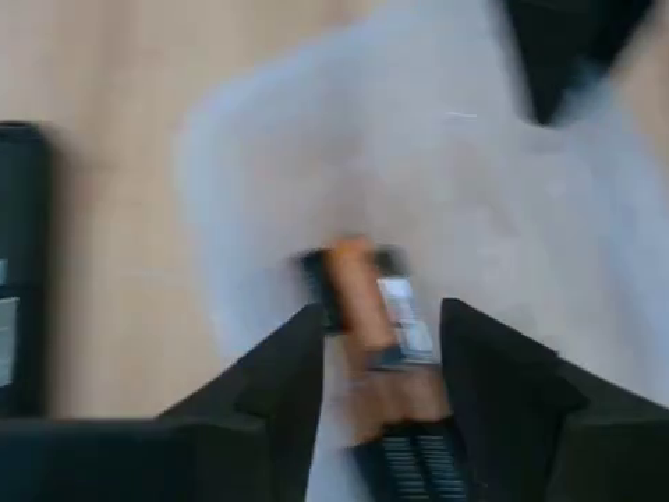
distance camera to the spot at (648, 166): 203 millimeters
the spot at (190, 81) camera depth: 207 millimeters
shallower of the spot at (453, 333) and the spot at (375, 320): the spot at (453, 333)
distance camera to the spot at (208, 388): 65 millimeters
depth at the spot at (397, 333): 169 millimeters
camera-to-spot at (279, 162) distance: 198 millimeters
